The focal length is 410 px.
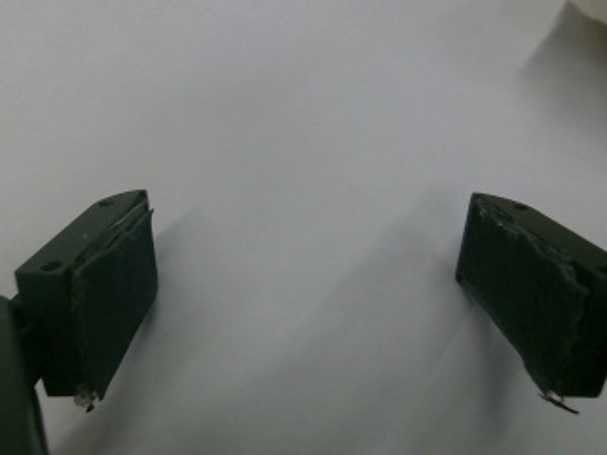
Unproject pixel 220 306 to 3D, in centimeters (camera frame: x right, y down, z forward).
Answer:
(-2.1, 1.9, 10.1)

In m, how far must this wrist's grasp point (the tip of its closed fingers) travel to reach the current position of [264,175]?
0.024

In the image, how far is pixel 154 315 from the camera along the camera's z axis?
99mm

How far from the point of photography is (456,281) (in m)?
0.109

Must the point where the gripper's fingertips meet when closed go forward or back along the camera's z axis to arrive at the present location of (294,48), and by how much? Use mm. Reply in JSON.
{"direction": "forward", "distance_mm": 28}

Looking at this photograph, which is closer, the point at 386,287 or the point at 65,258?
the point at 65,258

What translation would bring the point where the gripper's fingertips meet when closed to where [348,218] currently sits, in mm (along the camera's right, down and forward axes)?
(8, -4, 2)

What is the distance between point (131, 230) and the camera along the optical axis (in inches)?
3.09

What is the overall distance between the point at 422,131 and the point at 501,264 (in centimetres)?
6.0

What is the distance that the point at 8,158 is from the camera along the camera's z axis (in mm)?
114

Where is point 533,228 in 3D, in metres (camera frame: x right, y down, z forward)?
(0.041, 0.000, 0.075)

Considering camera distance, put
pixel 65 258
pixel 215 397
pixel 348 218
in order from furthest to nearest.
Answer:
1. pixel 348 218
2. pixel 215 397
3. pixel 65 258

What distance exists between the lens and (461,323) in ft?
0.341

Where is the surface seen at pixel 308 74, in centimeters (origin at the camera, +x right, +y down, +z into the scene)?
(0.1, -5.0, 13.5)

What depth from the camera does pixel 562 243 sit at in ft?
0.231

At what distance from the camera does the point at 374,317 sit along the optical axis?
103 mm

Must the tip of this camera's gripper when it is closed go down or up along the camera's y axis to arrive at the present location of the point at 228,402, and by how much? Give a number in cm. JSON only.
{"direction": "down", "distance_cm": 3.7}

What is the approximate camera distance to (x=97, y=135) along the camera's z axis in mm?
120

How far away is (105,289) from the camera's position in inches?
2.71

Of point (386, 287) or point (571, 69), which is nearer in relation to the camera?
point (386, 287)

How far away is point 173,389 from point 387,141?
0.090m

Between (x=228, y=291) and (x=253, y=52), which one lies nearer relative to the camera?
(x=228, y=291)

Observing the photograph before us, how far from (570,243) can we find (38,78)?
0.496 ft

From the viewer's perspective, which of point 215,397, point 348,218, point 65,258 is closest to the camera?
point 65,258

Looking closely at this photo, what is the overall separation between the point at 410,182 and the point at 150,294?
0.077 meters

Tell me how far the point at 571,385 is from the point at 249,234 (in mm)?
75
